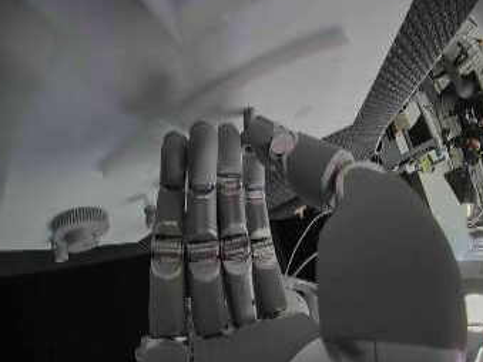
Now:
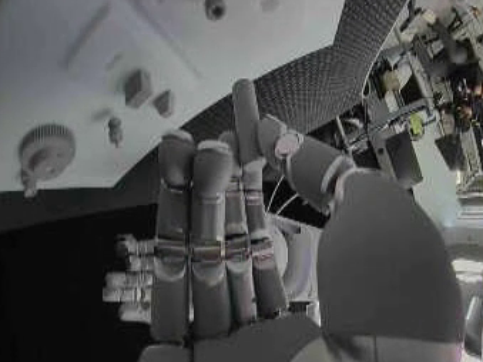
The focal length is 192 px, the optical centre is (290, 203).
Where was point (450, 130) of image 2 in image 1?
[459, 163]
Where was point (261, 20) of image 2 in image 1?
[293, 123]
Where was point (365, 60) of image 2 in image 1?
[381, 128]
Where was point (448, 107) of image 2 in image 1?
[456, 141]
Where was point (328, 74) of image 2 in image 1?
[346, 144]
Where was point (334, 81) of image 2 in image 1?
[351, 148]
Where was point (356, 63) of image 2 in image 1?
[373, 132]
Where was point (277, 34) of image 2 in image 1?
[305, 129]
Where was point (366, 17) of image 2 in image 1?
[386, 100]
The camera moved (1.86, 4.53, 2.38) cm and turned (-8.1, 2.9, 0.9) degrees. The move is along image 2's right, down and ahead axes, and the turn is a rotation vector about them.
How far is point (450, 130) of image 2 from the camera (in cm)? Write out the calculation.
Match in image 1: (459, 163)
Lens distortion: too large to triangulate
Depth ≈ 204.2 cm
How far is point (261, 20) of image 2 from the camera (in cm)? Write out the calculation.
Match in image 1: (293, 123)
Lens distortion: too large to triangulate
Depth ≈ 13.8 cm
